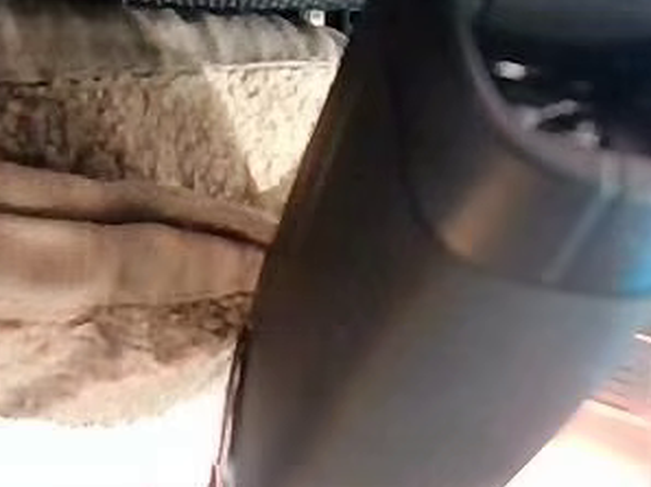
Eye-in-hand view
**How much distance separates the camera from pixel (306, 191), in centimeters?**
7.3 centimetres

**In terms of distance to the camera, which is greater: pixel (597, 57) or pixel (197, 112)?**
pixel (197, 112)

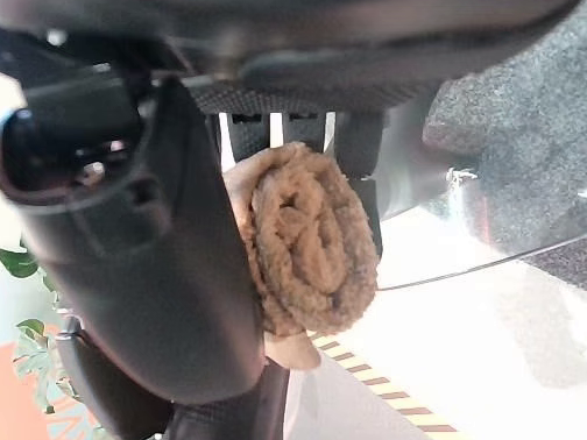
**How much distance separates the camera from pixel (54, 9), in centimeters?**
4.6 centimetres

**In terms of distance to the camera, which is greater: pixel (577, 254) or pixel (206, 311)?**
pixel (577, 254)

